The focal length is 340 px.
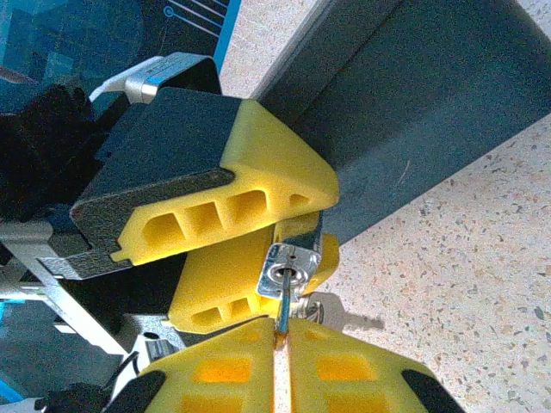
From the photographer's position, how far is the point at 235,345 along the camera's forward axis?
7.4cm

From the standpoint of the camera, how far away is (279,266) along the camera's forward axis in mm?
102

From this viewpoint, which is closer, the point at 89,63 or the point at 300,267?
the point at 300,267

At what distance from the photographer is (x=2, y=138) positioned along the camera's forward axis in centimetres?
8.7

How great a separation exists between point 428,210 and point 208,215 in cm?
14.2

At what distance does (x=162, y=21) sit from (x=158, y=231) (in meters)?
0.630

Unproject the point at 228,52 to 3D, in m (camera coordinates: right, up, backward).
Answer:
(-0.079, 0.257, -0.548)

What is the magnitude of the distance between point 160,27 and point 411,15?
0.621 meters

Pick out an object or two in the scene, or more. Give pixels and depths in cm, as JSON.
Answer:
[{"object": "key", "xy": [281, 311], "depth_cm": 9.2}, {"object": "padlock", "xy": [288, 268], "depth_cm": 10.2}]

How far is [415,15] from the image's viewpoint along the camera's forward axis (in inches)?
3.56

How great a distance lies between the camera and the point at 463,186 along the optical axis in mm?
175

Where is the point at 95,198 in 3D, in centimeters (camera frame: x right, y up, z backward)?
(-4.2, 0.3, -7.7)

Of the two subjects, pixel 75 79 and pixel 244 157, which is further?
pixel 75 79

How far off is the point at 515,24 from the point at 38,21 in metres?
0.647

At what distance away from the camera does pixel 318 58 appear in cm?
10.0

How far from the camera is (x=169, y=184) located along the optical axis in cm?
8.0

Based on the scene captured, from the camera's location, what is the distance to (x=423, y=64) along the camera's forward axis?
99 millimetres

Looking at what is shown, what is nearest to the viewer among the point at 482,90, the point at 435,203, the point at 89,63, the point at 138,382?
the point at 138,382
